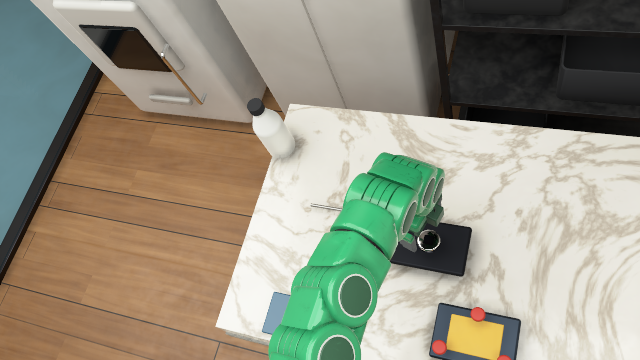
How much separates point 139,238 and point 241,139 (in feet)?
2.06

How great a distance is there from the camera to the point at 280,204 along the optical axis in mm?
1359

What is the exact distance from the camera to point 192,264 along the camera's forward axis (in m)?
2.34

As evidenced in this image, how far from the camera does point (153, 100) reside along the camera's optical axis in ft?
8.19

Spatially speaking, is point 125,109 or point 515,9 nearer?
point 515,9

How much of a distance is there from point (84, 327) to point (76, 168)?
2.652ft

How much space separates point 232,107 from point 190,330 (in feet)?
3.13

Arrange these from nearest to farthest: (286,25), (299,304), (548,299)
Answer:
(299,304), (548,299), (286,25)

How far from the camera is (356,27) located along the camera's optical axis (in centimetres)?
176.2

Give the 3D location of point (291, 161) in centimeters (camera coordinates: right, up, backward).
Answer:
(-7.2, 4.7, -140.4)

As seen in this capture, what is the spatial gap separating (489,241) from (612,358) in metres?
0.31

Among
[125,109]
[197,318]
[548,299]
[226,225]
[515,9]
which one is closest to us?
[548,299]

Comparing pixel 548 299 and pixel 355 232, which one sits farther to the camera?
pixel 548 299

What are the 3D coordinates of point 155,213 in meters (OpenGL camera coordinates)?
(-0.736, -0.150, -2.499)

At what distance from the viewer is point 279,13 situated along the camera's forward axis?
1.80 metres

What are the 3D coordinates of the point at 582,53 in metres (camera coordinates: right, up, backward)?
(0.836, 0.403, -1.779)

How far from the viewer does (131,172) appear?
2.64 meters

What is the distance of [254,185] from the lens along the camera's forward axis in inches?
95.48

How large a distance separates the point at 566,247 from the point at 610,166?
0.21m

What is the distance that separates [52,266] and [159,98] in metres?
0.90

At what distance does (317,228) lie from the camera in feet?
4.28

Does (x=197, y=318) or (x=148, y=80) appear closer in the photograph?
(x=197, y=318)

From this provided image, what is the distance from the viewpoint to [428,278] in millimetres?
1187
